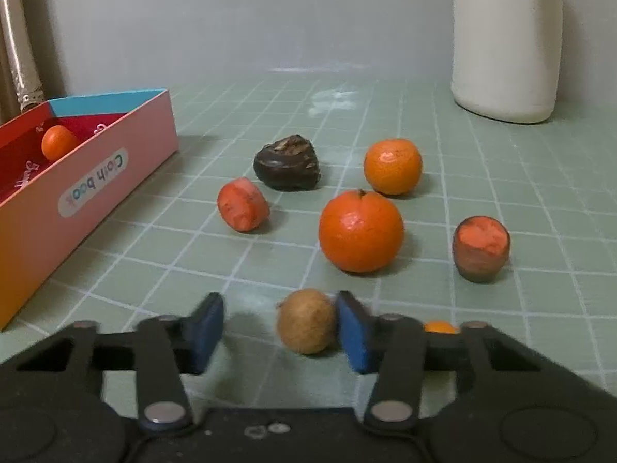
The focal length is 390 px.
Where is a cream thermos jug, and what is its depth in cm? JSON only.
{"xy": [504, 15], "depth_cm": 28.3}
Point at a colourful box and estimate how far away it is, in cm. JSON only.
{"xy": [83, 201], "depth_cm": 22.6}
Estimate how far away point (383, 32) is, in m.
0.455
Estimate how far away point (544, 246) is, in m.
0.183
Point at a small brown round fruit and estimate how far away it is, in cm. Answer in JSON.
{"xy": [307, 328], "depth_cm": 13.6}
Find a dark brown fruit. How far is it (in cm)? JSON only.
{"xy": [287, 162], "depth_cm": 25.1}
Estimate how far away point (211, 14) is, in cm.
52.0
